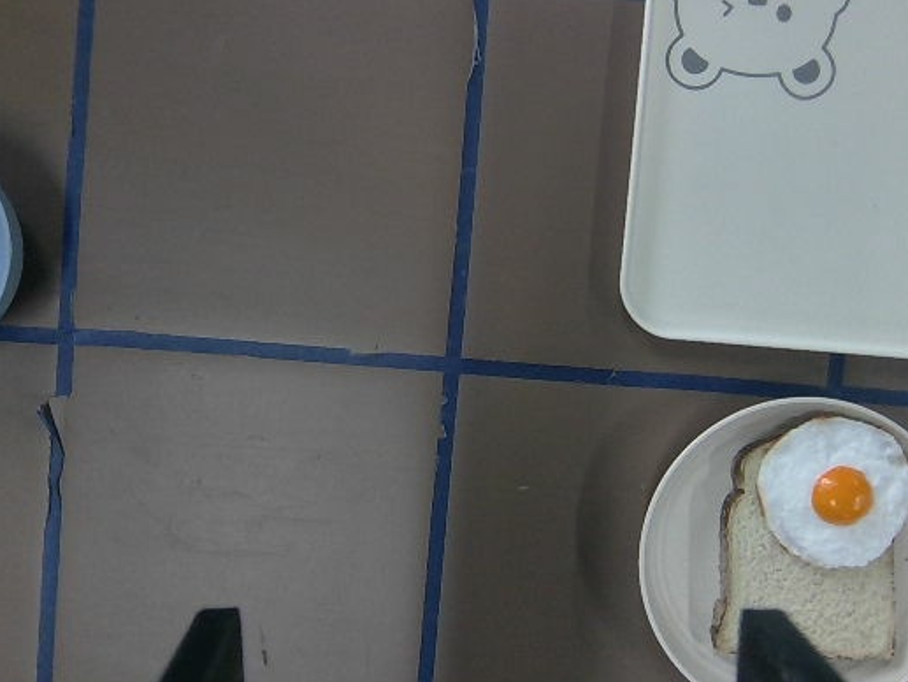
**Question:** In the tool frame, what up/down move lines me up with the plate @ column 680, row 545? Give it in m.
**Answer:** down: 0.108 m

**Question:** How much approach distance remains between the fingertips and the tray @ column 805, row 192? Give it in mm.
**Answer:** 355 mm

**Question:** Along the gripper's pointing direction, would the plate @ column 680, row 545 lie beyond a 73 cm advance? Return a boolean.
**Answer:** false

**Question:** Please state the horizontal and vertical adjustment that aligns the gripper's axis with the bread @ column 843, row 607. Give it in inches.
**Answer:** right: 9.6 in, down: 5.6 in

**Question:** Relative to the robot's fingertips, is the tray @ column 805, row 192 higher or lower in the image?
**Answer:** higher

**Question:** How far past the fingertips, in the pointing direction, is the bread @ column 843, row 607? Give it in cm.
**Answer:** 31.9 cm

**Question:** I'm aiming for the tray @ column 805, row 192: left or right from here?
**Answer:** right

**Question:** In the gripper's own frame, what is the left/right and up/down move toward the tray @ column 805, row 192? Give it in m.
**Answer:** right: 0.225 m, up: 0.110 m

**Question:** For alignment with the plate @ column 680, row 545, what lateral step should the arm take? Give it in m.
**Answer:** right: 0.148 m

